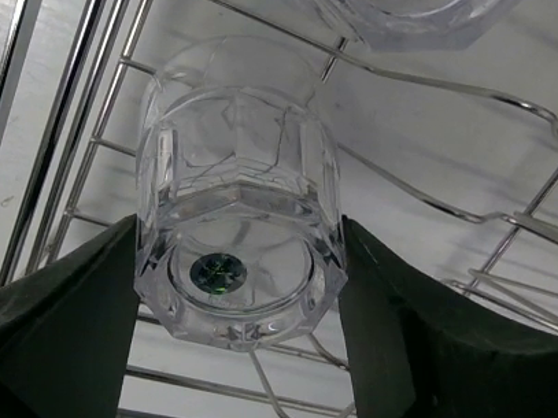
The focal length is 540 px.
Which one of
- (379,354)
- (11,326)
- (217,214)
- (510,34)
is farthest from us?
(510,34)

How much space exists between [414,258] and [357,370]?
0.155 meters

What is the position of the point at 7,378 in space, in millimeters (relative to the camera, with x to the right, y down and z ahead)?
(-36, 22, 71)

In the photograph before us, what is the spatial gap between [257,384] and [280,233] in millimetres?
195

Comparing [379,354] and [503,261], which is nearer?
[379,354]

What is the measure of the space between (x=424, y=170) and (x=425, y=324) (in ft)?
0.552

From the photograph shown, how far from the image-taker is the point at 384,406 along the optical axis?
0.307ft

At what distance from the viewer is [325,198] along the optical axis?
0.132m

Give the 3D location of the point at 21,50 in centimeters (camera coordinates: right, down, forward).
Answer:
(-9.1, -5.6, 18.1)

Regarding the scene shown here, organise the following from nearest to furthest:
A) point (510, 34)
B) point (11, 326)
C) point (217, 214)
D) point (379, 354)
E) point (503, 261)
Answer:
point (11, 326) → point (379, 354) → point (217, 214) → point (510, 34) → point (503, 261)

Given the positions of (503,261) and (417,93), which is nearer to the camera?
(417,93)

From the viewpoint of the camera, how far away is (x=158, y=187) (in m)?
0.126

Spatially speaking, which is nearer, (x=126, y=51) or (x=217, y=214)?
(x=217, y=214)

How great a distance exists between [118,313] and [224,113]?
5.6 centimetres

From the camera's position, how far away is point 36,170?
0.207 metres

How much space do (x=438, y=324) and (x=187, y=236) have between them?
0.208 feet

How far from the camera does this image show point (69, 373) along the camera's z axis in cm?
9.4

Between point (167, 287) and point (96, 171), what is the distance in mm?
101

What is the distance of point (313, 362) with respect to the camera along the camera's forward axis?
0.297 meters

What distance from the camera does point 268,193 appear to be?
121 mm

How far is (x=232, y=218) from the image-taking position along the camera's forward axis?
0.123m

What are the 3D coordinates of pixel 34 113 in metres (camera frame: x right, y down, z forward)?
(-0.091, -0.036, 0.195)

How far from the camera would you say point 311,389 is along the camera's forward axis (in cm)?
30.9
